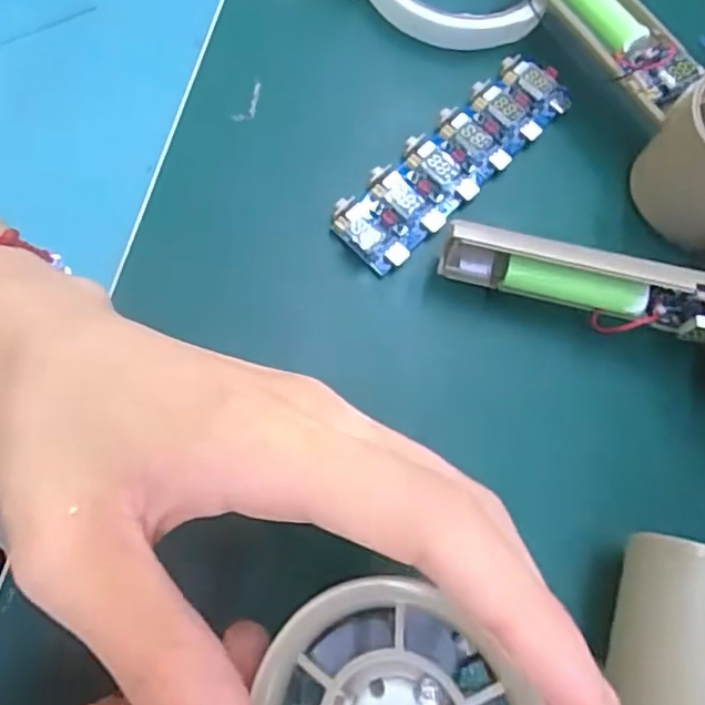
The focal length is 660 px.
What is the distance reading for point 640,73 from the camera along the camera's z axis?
0.26 meters

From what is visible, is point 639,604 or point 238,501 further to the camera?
point 639,604

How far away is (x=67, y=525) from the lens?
14.3 cm

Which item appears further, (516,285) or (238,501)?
(516,285)

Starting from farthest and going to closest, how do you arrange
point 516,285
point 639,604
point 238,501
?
point 516,285 > point 639,604 > point 238,501

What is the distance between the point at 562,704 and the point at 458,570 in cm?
2.7

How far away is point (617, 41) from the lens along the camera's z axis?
26.9 cm

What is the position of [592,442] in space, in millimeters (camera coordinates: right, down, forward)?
(100, 35, 301)

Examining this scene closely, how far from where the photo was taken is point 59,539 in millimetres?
143

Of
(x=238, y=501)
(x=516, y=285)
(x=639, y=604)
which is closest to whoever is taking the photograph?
(x=238, y=501)

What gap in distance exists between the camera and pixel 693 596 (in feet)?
0.65

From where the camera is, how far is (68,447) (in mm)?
147

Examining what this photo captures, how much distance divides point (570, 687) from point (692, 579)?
89 millimetres

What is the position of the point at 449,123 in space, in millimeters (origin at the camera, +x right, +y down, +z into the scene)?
(41, -99, 275)

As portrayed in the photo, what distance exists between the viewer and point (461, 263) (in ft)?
0.85

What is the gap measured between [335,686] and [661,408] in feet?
0.62

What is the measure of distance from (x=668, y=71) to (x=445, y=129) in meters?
0.09

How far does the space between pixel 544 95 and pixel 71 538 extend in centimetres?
24.9

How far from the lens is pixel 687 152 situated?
0.25 m

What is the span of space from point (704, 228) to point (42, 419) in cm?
24.6

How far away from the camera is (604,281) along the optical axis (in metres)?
0.24

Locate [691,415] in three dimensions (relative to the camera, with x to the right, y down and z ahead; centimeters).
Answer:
(13.0, 2.1, 27.6)
